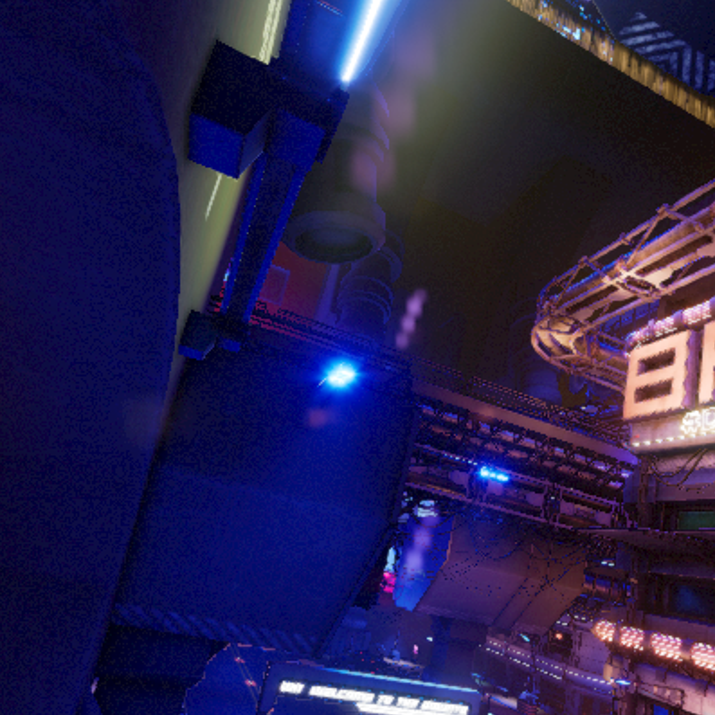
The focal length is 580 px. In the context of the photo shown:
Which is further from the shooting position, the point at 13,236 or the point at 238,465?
the point at 238,465

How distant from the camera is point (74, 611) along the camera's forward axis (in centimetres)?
1046

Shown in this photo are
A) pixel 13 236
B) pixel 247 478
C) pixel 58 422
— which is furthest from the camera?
pixel 247 478

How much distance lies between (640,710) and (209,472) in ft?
67.1

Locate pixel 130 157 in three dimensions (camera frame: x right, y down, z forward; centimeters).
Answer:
(-136, -119, 385)

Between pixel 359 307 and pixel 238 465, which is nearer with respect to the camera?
pixel 238 465

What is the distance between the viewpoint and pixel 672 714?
64.0ft

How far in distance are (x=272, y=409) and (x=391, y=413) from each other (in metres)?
2.64

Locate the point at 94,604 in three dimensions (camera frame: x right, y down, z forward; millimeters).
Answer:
(-4717, 4531, 10572)

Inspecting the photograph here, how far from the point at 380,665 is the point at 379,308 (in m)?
37.8

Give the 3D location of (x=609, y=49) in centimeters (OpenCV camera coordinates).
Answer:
(3527, -4208, 8135)

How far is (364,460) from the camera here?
12.4m

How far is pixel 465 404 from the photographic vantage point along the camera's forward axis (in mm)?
29971

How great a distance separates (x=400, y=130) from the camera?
77051mm

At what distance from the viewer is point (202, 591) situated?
42.3ft

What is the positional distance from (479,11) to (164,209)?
81871 millimetres

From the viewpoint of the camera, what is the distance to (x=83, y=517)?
10428 mm

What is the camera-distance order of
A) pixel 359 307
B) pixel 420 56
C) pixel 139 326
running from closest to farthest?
pixel 139 326 → pixel 359 307 → pixel 420 56

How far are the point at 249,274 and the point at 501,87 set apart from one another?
252ft

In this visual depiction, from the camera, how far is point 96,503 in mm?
10343

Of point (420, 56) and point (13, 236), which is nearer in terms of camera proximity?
point (13, 236)

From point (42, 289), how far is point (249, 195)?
2.99 metres

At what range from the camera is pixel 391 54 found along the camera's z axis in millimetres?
16329
